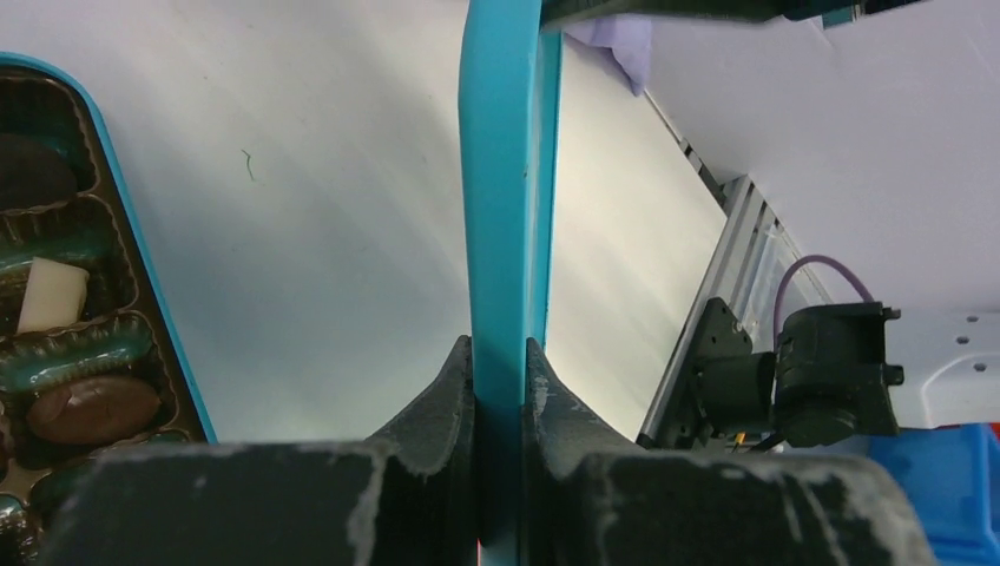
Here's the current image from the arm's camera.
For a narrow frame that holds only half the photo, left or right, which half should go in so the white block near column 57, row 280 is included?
left
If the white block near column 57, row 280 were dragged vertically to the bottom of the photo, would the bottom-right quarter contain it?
no
